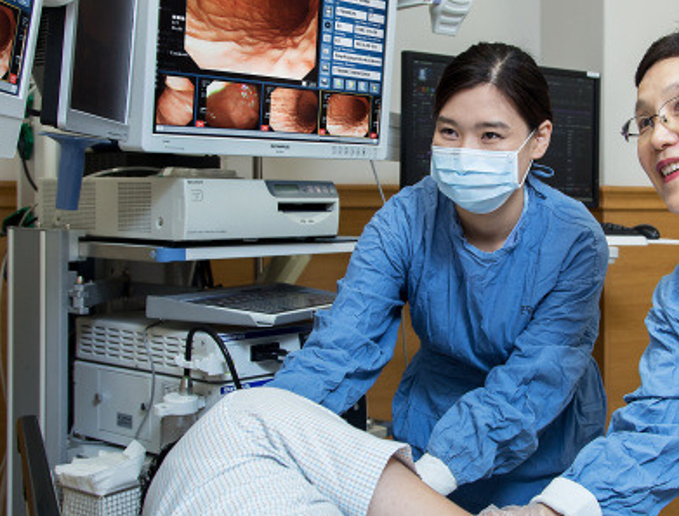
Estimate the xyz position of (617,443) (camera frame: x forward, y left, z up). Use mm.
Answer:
(1213, -388, -259)

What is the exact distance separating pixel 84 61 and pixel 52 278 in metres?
0.40

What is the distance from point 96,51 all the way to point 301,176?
119cm

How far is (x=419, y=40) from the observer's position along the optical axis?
9.13ft

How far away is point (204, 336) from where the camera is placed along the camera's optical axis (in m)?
1.55

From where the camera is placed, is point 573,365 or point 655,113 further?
point 573,365

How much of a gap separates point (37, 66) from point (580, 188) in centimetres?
156

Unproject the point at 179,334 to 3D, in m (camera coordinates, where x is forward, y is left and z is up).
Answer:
(1.56, 0.28, -0.14)

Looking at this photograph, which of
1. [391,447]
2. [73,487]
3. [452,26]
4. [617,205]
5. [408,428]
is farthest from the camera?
[617,205]

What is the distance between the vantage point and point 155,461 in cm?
145

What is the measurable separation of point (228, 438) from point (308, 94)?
1047mm

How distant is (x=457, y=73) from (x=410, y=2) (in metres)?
0.70

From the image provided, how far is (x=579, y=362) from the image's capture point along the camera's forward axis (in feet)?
5.02

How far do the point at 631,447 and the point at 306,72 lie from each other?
1.06 meters

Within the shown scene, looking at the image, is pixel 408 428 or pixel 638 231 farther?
pixel 638 231

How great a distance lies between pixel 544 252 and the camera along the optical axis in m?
1.59

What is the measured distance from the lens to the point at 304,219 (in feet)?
6.10

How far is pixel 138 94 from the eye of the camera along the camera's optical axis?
165 centimetres

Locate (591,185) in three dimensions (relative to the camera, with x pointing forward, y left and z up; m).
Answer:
(2.49, -0.73, 0.21)

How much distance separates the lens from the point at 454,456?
141 cm

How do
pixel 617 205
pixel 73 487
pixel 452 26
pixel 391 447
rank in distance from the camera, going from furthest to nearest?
1. pixel 617 205
2. pixel 452 26
3. pixel 73 487
4. pixel 391 447

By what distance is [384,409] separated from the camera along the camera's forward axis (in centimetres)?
275

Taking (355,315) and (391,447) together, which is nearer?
(391,447)
